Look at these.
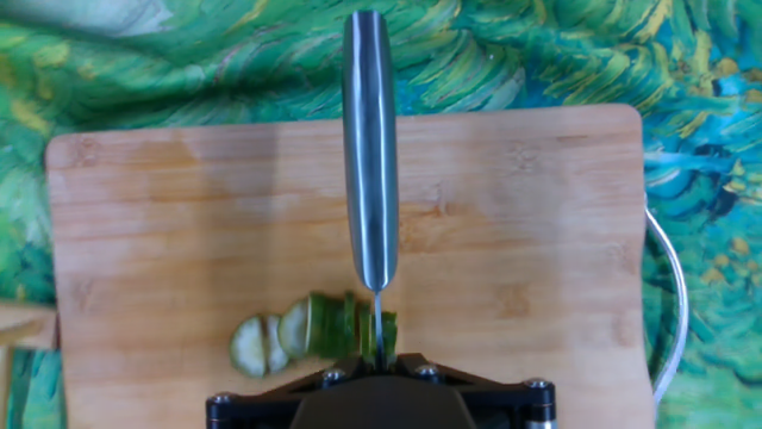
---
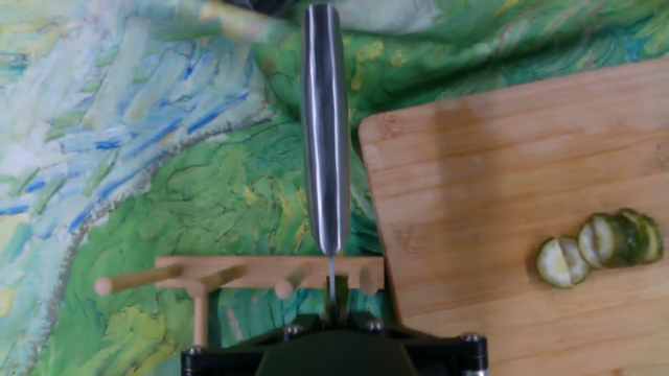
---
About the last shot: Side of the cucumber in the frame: right.
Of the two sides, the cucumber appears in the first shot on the left.
